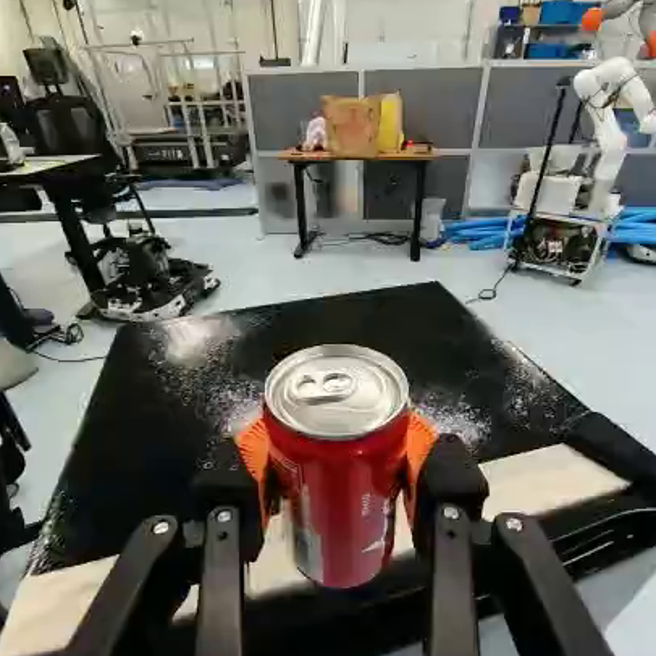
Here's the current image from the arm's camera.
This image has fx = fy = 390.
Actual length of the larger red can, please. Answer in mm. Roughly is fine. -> 111 millimetres
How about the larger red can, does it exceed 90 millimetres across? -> nope
